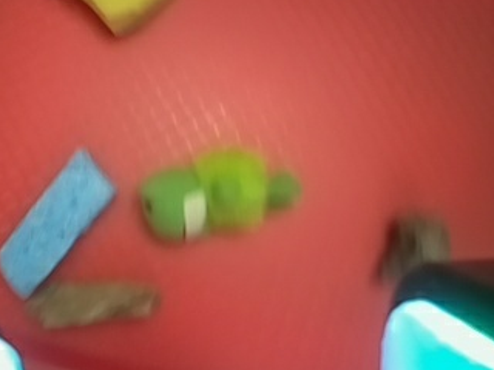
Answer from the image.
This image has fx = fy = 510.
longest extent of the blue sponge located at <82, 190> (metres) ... 0.064
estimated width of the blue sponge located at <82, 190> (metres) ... 0.025
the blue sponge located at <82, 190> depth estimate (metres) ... 0.233
